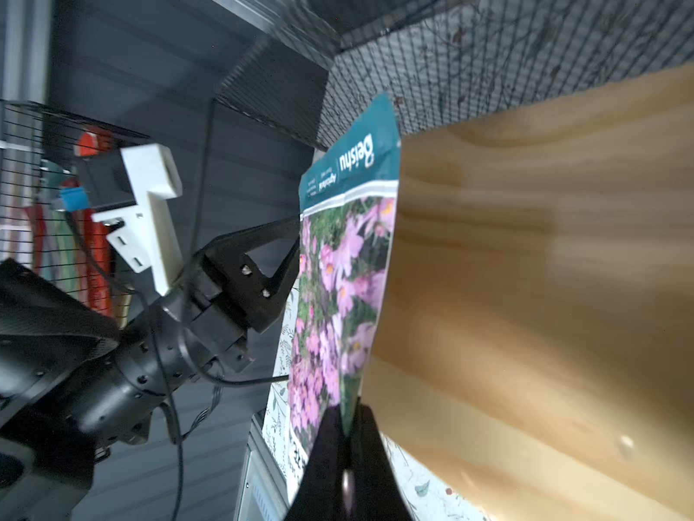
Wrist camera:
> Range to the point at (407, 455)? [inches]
Maybe 13.3 in.
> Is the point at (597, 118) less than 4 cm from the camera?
nope
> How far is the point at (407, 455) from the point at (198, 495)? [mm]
They're about 545 mm apart.
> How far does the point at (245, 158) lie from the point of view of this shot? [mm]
Depth: 516 mm.
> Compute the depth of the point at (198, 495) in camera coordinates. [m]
Roughly 0.629 m from the viewpoint.
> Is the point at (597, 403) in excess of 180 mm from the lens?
nope
